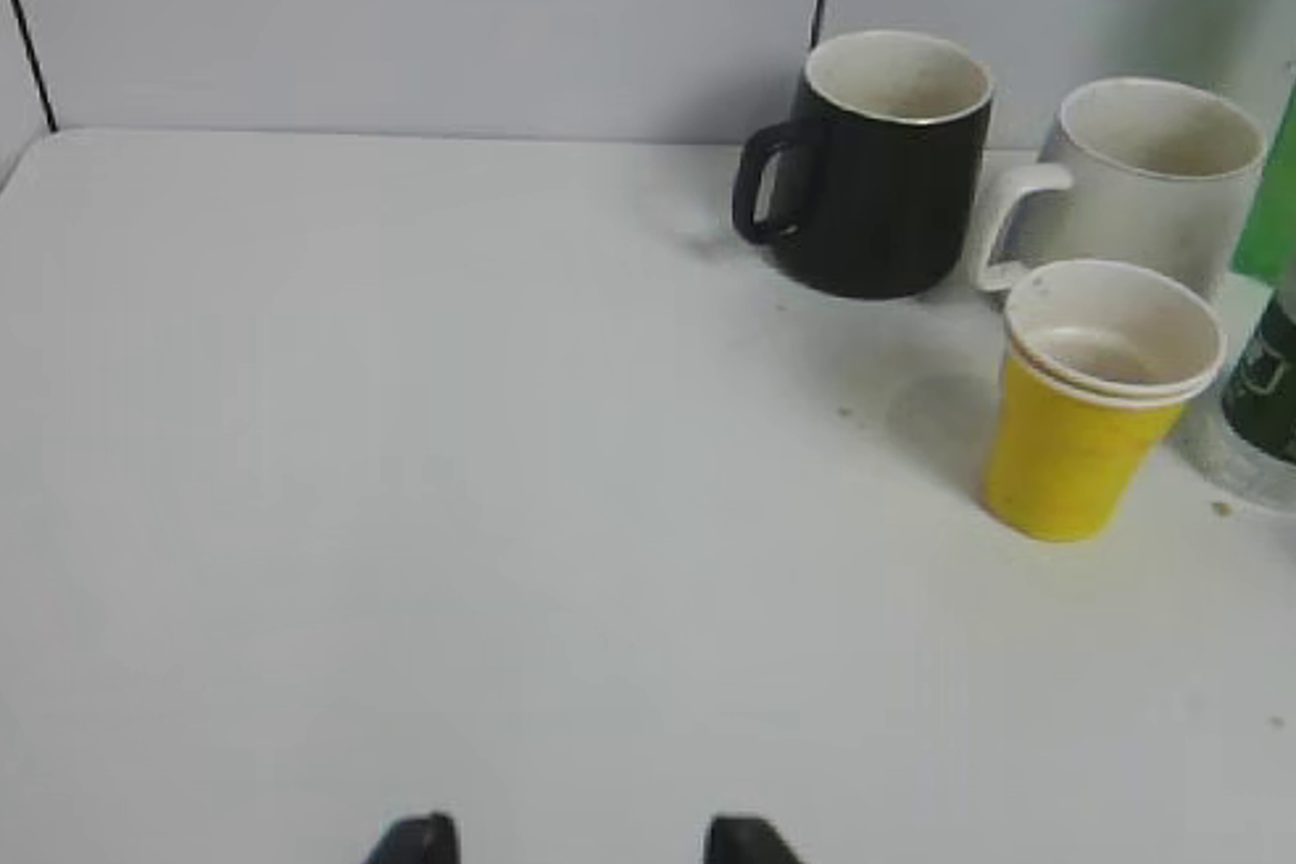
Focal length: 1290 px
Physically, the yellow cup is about 9.8 centimetres in length.
